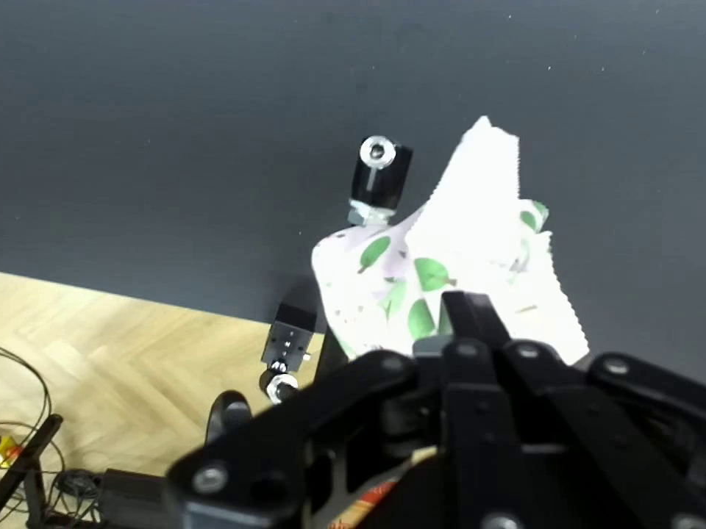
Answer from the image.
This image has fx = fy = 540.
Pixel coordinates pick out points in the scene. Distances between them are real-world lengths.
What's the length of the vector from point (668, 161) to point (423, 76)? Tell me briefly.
The distance separating point (668, 161) and point (423, 76) is roughly 9.8 inches.
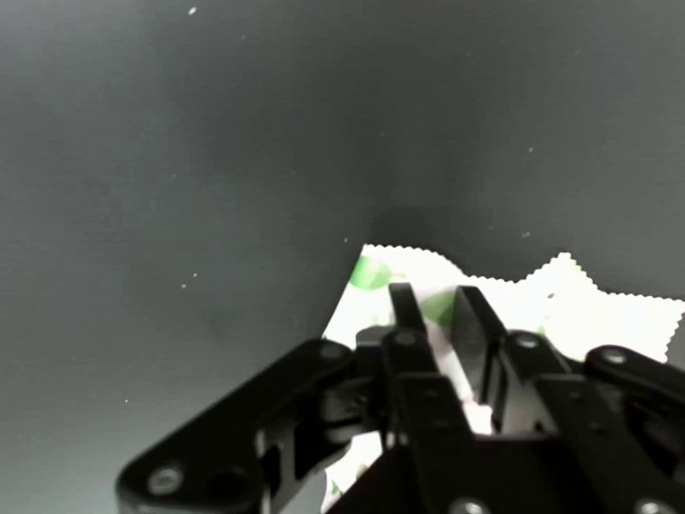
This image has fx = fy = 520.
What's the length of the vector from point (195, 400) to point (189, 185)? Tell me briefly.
The distance separating point (195, 400) and point (189, 185) is roughly 4.0 inches.
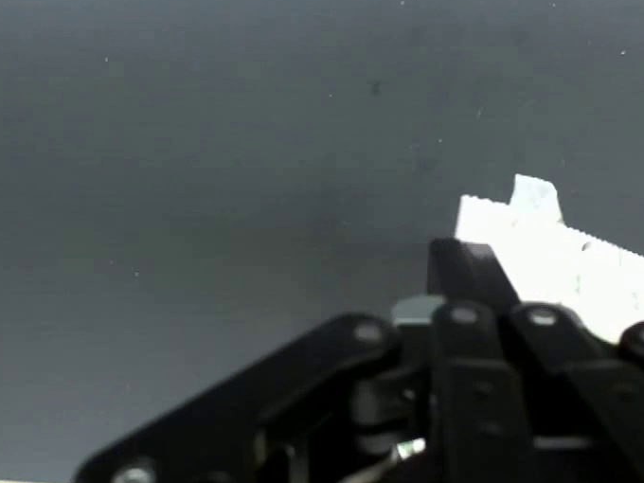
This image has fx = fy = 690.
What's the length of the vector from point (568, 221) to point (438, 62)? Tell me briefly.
The distance separating point (568, 221) and point (438, 62) is roughly 5.6 inches.
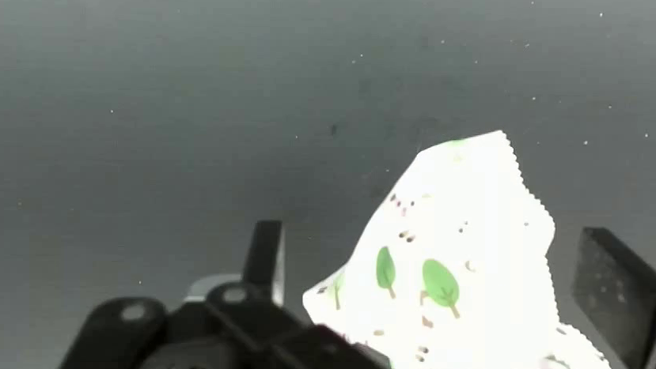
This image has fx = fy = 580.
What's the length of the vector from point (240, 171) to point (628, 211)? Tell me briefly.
The distance separating point (240, 171) and point (628, 211) is roughly 12.4 inches.
